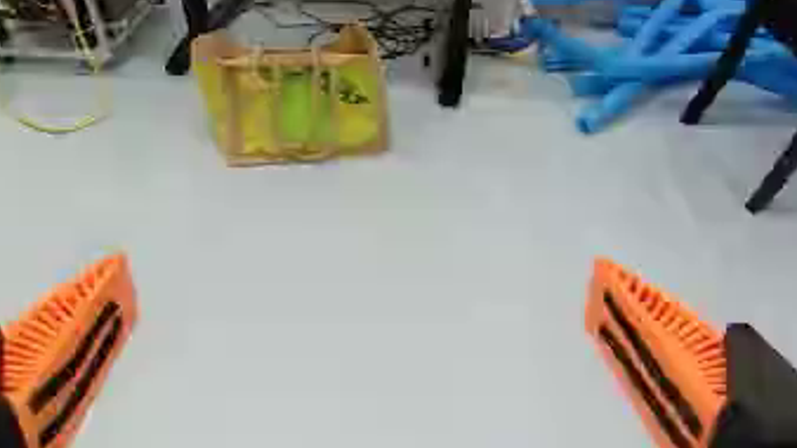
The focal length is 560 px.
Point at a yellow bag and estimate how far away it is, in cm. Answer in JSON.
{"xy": [284, 107], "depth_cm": 148.1}
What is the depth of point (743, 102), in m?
1.737
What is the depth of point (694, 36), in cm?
171.9
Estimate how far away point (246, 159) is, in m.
1.517
